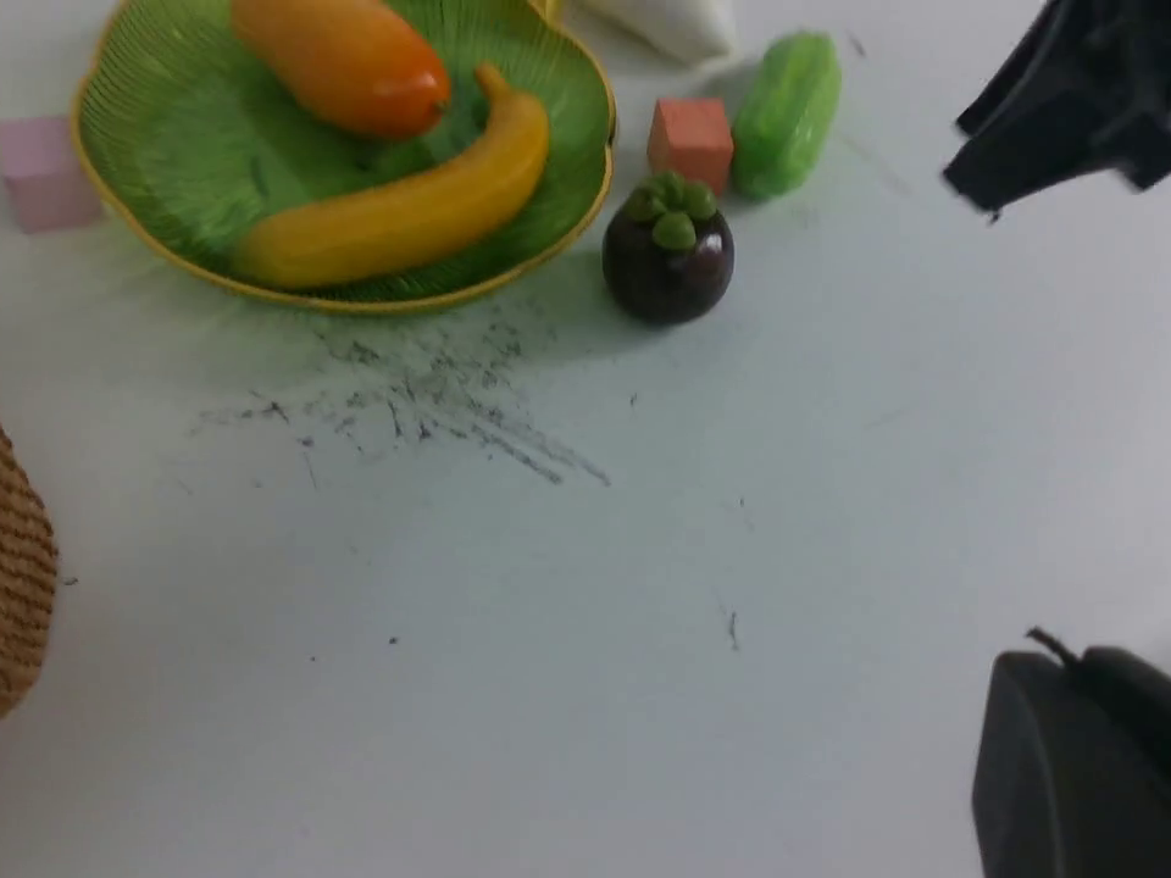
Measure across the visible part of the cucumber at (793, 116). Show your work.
Physical span ≈ 4.4 cm
Edge pixels: (746, 98), (829, 131)
Apparent span = sqrt((829 - 746)^2 + (131 - 98)^2) = 89 px
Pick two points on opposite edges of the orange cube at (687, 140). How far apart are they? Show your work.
Physical span ≈ 4.0 cm
Edge pixels: (651, 133), (733, 150)
Apparent span = sqrt((733 - 651)^2 + (150 - 133)^2) = 84 px
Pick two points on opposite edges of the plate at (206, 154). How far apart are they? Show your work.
Physical span ≈ 22.6 cm
Edge pixels: (79, 156), (610, 156)
Apparent span = 610 - 79 = 531 px
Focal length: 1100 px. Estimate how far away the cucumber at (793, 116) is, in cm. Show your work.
Depth = focal length * physical span / apparent span = 1100 * 4.4 / 89 = 54.4 cm
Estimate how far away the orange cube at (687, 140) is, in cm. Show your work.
Depth = focal length * physical span / apparent span = 1100 * 4.0 / 84 = 52.4 cm
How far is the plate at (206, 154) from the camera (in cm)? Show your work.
Depth = focal length * physical span / apparent span = 1100 * 22.6 / 531 = 46.8 cm
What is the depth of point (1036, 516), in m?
0.481
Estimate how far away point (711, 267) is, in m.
0.480
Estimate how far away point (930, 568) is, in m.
0.459
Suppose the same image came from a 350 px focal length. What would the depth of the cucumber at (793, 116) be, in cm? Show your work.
Depth = focal length * physical span / apparent span = 350 * 4.4 / 89 = 17.3 cm
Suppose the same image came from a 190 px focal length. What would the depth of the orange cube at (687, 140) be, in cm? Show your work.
Depth = focal length * physical span / apparent span = 190 * 4.0 / 84 = 9.0 cm
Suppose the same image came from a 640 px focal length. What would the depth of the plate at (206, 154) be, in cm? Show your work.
Depth = focal length * physical span / apparent span = 640 * 22.6 / 531 = 27.2 cm
